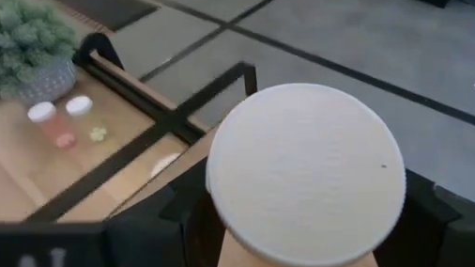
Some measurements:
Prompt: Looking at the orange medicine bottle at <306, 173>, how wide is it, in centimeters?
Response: Approx. 4.8 centimeters

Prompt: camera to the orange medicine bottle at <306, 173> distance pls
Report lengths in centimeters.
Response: Approx. 7.5 centimeters

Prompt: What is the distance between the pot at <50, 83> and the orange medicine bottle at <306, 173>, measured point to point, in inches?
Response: Approx. 18.4 inches

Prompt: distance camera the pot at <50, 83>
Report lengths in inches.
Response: Approx. 16.5 inches

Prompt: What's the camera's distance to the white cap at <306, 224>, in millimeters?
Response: Approx. 69 millimeters

